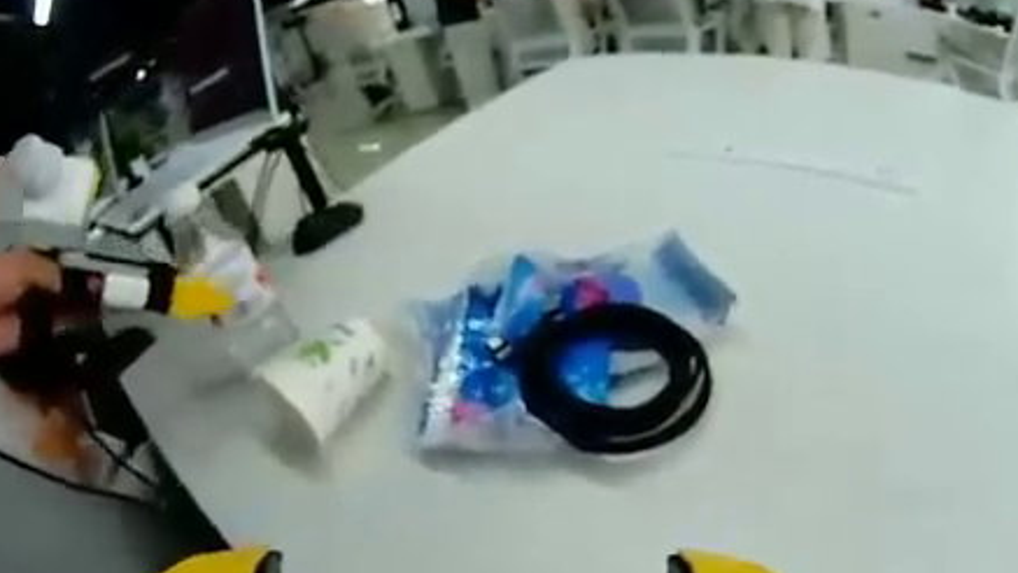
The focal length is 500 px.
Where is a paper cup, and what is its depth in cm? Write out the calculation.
Pixel: (322, 380)
Opposite edges: (307, 341), (352, 409)
Apparent span = √((352 − 307)² + (409 − 341)²) = 82 px
Physical span ≈ 5.2 cm
Distance from the camera = focal length × physical span / apparent span = 500 × 5.2 / 82 = 31.7 cm
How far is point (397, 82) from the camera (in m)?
3.855
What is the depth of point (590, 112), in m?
0.700
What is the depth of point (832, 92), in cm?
57.2
